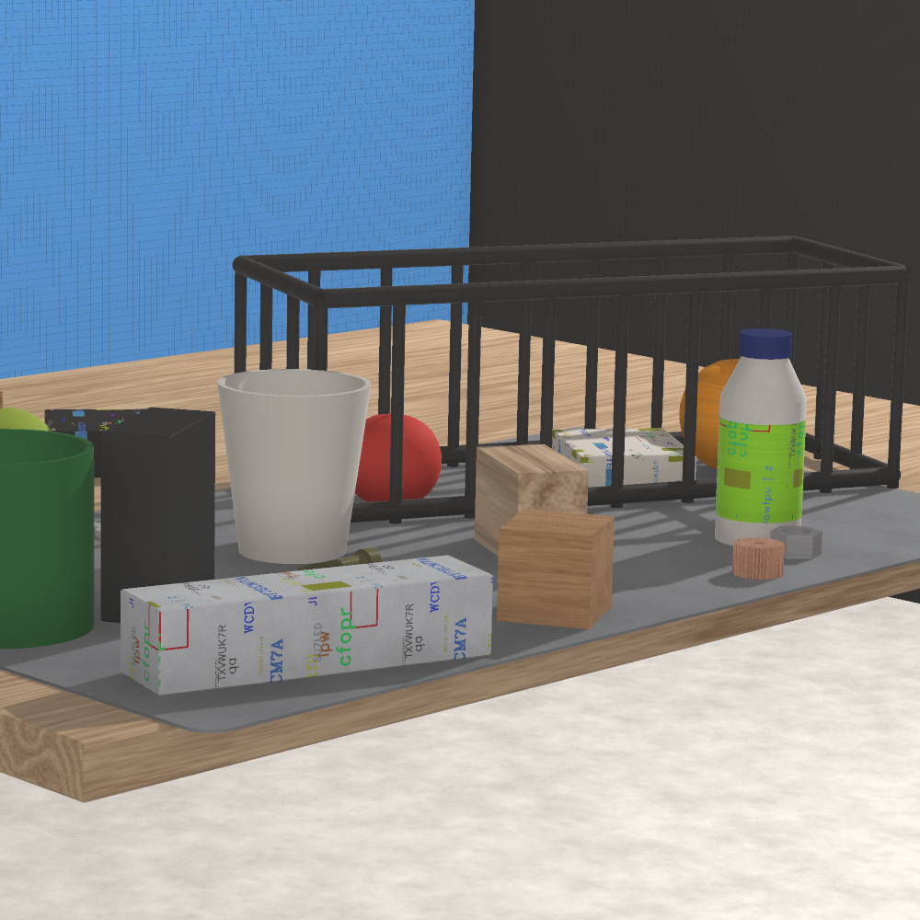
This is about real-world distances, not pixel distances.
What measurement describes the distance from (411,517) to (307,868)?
1771mm

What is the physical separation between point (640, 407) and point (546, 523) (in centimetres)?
61.9

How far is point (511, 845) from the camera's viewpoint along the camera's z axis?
370.4cm

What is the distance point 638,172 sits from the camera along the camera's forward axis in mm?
5134

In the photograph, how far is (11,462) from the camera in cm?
166.9

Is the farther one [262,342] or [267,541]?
[262,342]

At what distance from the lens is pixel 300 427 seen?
1.762 m

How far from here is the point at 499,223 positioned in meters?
5.351

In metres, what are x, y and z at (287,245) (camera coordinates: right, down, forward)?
(-0.272, -0.339, 5.086)

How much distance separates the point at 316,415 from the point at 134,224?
312.3cm

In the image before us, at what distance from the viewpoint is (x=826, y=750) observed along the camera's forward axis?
13.477ft

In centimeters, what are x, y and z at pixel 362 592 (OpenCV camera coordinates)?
(-4.8, 6.4, 156.3)

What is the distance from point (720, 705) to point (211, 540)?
265.8cm

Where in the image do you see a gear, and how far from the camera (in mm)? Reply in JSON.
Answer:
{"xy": [758, 558], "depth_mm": 1774}

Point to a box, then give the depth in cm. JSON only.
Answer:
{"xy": [304, 624], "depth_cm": 155.0}

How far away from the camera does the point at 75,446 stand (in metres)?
1.650

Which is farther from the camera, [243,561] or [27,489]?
[243,561]

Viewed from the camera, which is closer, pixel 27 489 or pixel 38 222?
pixel 27 489

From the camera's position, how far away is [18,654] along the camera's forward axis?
158.8cm
